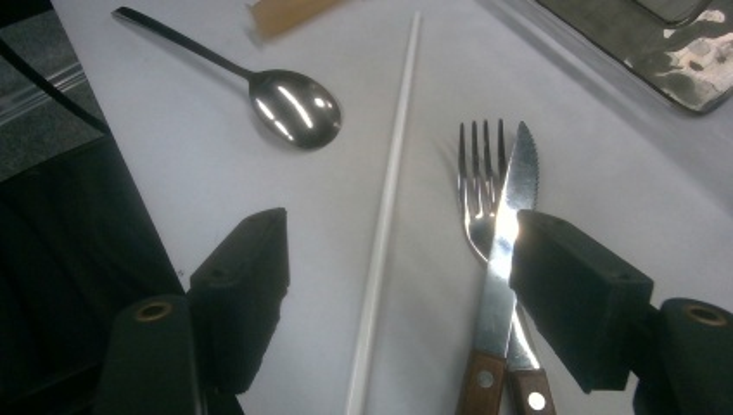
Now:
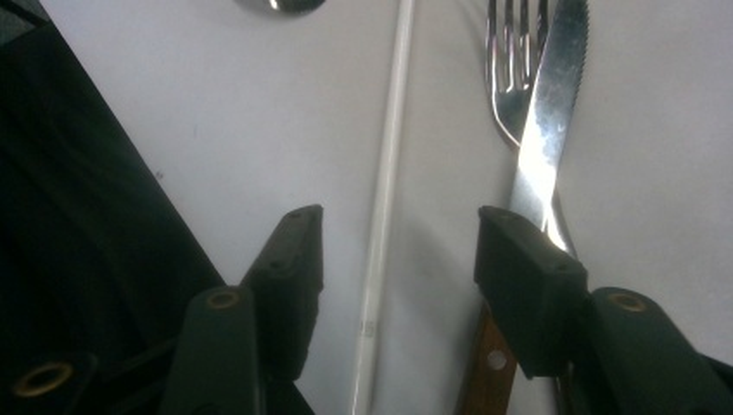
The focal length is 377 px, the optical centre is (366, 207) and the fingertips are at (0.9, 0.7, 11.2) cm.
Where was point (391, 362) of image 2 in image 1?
out of view
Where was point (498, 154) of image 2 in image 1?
[470, 269]
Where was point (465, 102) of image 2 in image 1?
[443, 225]
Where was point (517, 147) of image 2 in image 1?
[486, 263]
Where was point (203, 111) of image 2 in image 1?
[225, 221]
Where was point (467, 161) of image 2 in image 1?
[444, 273]
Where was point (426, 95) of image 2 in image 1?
[410, 218]
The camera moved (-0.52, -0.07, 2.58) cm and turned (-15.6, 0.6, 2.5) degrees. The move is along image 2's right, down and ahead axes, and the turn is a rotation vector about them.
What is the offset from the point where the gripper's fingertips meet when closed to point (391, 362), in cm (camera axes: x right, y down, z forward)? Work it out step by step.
In image 1: out of view, so can't triangulate
Depth by eye ~ 13.3 cm
Right of the camera = (x - centre x) * depth / focal length = (391 - 366) * 13.3 / 377 = 0.9 cm
Down from the camera = (y - centre y) * depth / focal length = (362 - 207) * 13.3 / 377 = 5.5 cm
From the fingertips = (right, down, depth) - fingertips = (0.9, 5.5, 13.3) - (0.9, 0.7, 11.2) = (0.0, 4.8, 2.1) cm
Between the fingers? no
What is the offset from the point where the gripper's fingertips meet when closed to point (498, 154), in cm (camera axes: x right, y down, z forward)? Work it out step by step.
In image 1: (470, 269)
Lens distortion: small
Corrected for the turn = (470, 269) rotated by (15.6, -0.6, -2.5) degrees = (466, 161)
Disparity in x = 466 - 498 = -32 px
Pixels from centre = 466 - 366 = 100 px
Depth = (focal length * move right - pixels from centre * move ahead) / disparity = (377 * (-0.52) - 100 * 2.58) / (-32) = (-196.04 - 258) / (-32) = -454.04 / (-32) = 14.2 cm
Right of the camera = (x - centre x) * depth / focal length = (498 - 366) * 14.2 / 377 = 5.0 cm
Down from the camera = (y - centre y) * depth / focal length = (154 - 207) * 14.2 / 377 = -2.0 cm
From the fingertips = (right, down, depth) - fingertips = (5.0, -2.0, 14.2) - (0.9, 0.7, 11.2) = (4.1, -2.7, 3.0) cm
Between the fingers? no
